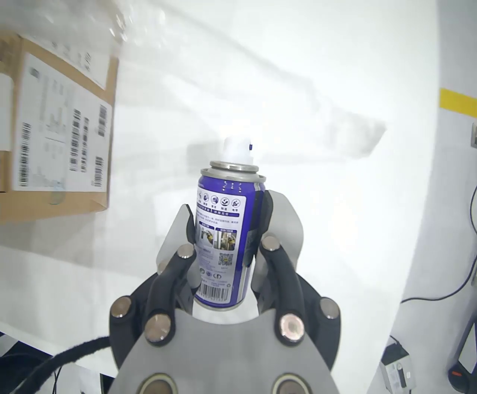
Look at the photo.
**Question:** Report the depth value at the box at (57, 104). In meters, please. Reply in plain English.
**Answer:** Seen from the camera, the box at (57, 104) lies at a depth of 0.137 m.

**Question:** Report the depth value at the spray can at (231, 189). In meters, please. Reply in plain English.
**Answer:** Seen from the camera, the spray can at (231, 189) lies at a depth of 0.096 m.

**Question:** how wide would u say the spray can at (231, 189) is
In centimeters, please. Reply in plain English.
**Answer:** The spray can at (231, 189) is roughly 3.7 cm across.

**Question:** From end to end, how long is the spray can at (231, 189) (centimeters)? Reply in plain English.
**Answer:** The maximum extent of the spray can at (231, 189) is roughly 10.7 cm.

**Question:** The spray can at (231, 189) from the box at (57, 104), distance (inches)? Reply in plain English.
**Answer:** The straight-line distance between the spray can at (231, 189) and the box at (57, 104) is 6.5 in.

